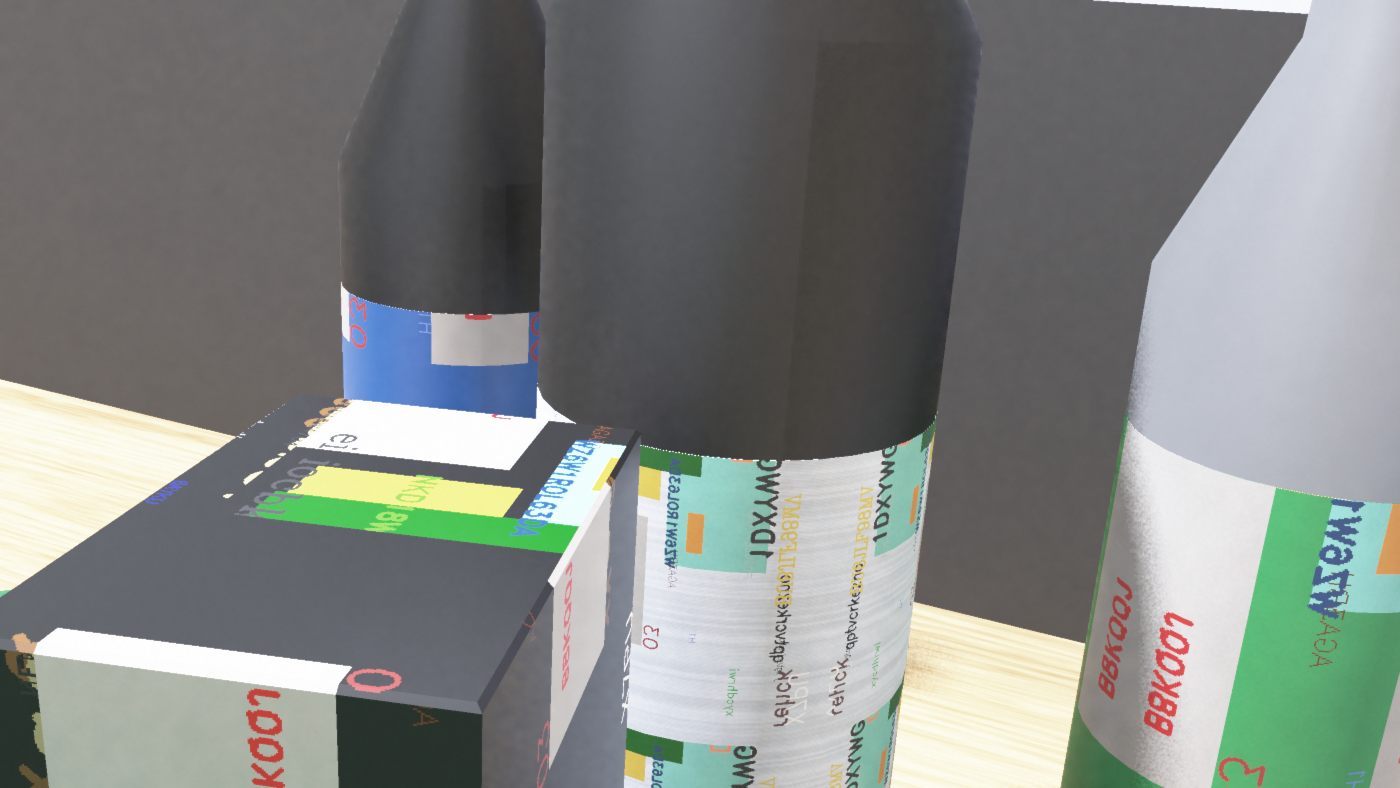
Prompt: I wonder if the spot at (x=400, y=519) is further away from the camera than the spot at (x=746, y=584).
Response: nope

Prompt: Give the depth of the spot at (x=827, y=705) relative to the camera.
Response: about 10.4 inches

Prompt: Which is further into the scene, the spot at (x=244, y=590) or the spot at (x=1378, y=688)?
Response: the spot at (x=1378, y=688)

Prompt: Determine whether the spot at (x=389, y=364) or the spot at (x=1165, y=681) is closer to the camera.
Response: the spot at (x=1165, y=681)

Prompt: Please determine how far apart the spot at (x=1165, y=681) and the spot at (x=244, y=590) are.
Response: about 8.3 inches

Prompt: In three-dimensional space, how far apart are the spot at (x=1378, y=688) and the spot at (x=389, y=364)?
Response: about 10.1 inches

